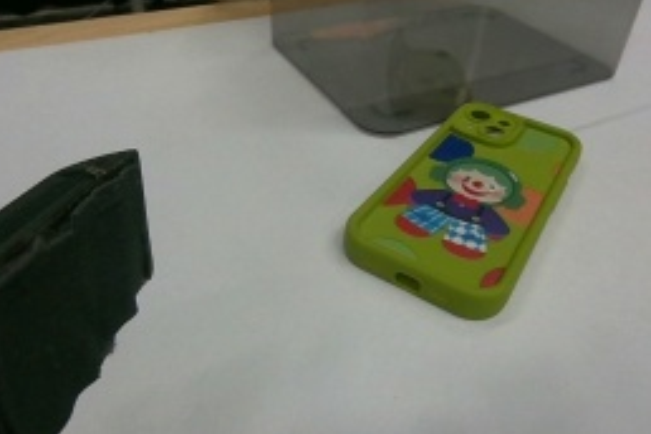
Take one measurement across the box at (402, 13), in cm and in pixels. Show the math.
Real size ~ 25.4 cm
Opposite edges: (273, 17), (636, 8)
Size in the image = sqrt((636 - 273)**2 + (17 - 8)**2) = 363 px
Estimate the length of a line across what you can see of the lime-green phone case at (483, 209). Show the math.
Real size ~ 7.4 cm
Opposite edges: (398, 167), (536, 236)
Size in the image = sqrt((536 - 398)**2 + (236 - 167)**2) = 154 px
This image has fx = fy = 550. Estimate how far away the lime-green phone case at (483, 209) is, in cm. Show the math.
Distance = focal length * real size / size in the image = 550 * 7.4 / 154 = 26.4 cm
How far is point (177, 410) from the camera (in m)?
0.180
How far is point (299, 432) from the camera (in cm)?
17.6
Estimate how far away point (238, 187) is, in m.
0.277
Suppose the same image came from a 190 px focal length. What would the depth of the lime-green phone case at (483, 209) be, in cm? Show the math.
Distance = focal length * real size / size in the image = 190 * 7.4 / 154 = 9.1 cm
